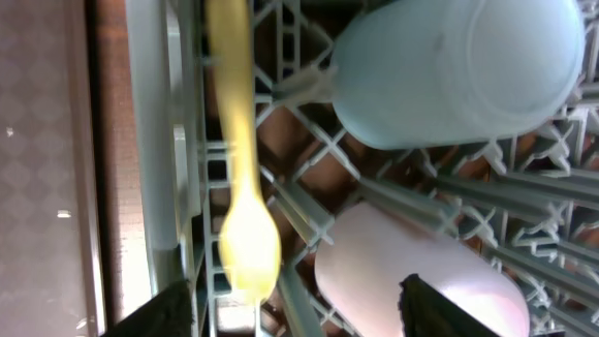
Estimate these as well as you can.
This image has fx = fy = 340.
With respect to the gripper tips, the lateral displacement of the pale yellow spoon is 2.1 centimeters to the left.
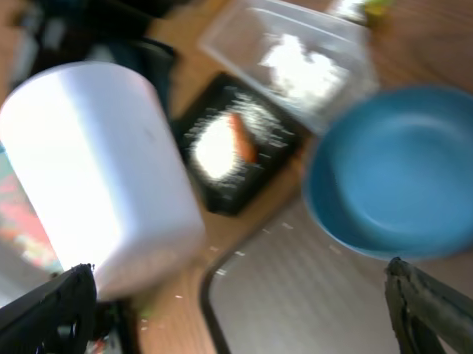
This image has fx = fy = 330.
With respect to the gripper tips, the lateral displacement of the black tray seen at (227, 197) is 1.4 centimeters to the left.
